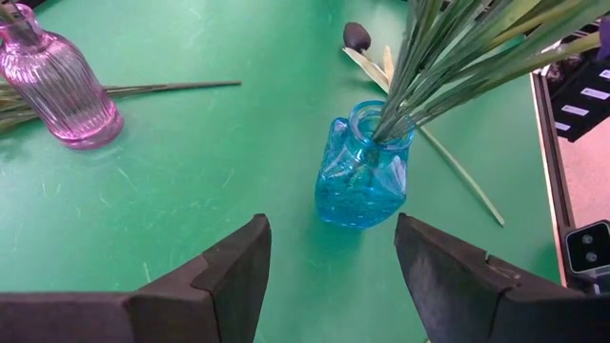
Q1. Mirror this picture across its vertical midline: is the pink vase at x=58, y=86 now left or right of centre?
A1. right

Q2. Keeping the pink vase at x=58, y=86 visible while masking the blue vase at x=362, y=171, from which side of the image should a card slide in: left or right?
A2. right

